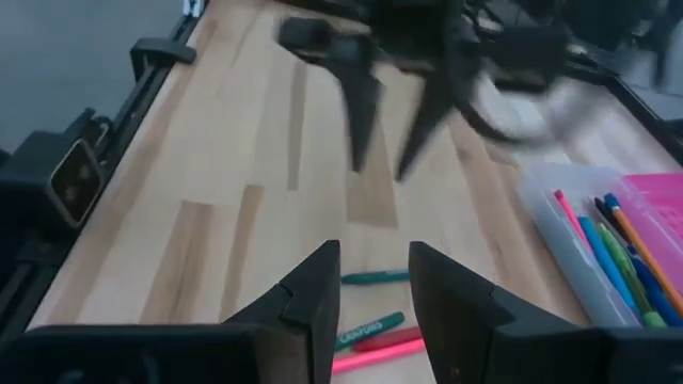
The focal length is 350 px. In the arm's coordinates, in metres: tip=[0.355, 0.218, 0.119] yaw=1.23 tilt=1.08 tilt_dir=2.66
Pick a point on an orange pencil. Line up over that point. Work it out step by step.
Orange pencil: pixel (610, 198)
Spot straight below the gripper: (301, 366)
Offset right in the picture ≈ 0.328 m
Offset up in the picture ≈ 0.190 m
Picture right, in the arm's axes = (cos(yaw), sin(yaw)) = (cos(1.23), sin(1.23)) = (0.334, 0.942)
Picture up, in the arm's axes = (-sin(yaw), cos(yaw)) = (-0.942, 0.334)
Move = offset right * picture right + offset up * picture up = 0.328 * (0.334, 0.942) + 0.190 * (-0.942, 0.334) = (-0.069, 0.372) m
Goal = tip + move = (0.355, 0.218) + (-0.069, 0.372) = (0.286, 0.590) m
Length of the move = sqrt((-0.069)^2 + 0.372^2) = 0.378 m
Lined up to begin with (within 0.02 m)? 0.378 >= 0.02, so no
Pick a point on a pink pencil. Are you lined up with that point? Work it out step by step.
Pink pencil: pixel (354, 362)
Spot straight below the gripper: (301, 366)
Offset right in the picture ≈ 0.032 m
Offset up in the picture ≈ 0.004 m
Picture right, in the arm's axes = (cos(yaw), sin(yaw)) = (cos(1.23), sin(1.23)) = (0.334, 0.942)
Picture up, in the arm's axes = (-sin(yaw), cos(yaw)) = (-0.942, 0.334)
Move = offset right * picture right + offset up * picture up = 0.032 * (0.334, 0.942) + 0.004 * (-0.942, 0.334) = (0.007, 0.031) m
Goal = tip + move = (0.355, 0.218) + (0.007, 0.031) = (0.362, 0.249) m
Length of the move = sqrt(0.007^2 + 0.031^2) = 0.032 m
Lined up (within 0.02 m)? 0.032 >= 0.02, so no
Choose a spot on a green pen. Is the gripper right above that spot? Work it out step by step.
Green pen: pixel (380, 325)
Spot straight below the gripper: (301, 366)
Offset right in the picture ≈ 0.051 m
Offset up in the picture ≈ 0.029 m
Picture right, in the arm's axes = (cos(yaw), sin(yaw)) = (cos(1.23), sin(1.23)) = (0.334, 0.942)
Picture up, in the arm's axes = (-sin(yaw), cos(yaw)) = (-0.942, 0.334)
Move = offset right * picture right + offset up * picture up = 0.051 * (0.334, 0.942) + 0.029 * (-0.942, 0.334) = (-0.010, 0.058) m
Goal = tip + move = (0.355, 0.218) + (-0.010, 0.058) = (0.345, 0.276) m
Length of the move = sqrt((-0.010)^2 + 0.058^2) = 0.059 m
Lined up (within 0.02 m)? 0.059 >= 0.02, so no
